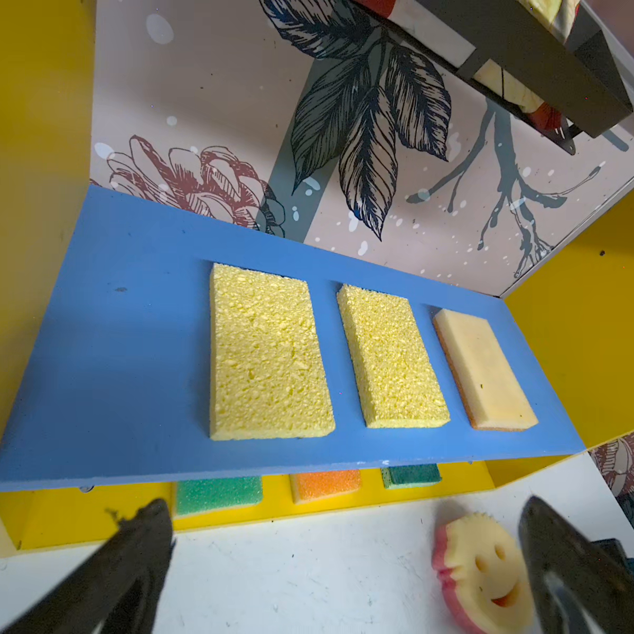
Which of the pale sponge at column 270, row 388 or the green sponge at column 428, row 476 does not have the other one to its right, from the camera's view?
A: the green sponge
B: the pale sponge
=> A
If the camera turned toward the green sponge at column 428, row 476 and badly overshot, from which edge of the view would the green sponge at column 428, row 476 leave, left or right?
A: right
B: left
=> B
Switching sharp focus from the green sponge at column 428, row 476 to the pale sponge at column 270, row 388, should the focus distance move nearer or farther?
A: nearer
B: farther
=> A
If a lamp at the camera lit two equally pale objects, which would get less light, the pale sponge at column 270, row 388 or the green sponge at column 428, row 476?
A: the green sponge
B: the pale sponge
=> A
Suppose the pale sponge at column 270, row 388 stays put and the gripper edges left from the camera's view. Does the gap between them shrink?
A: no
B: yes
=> B
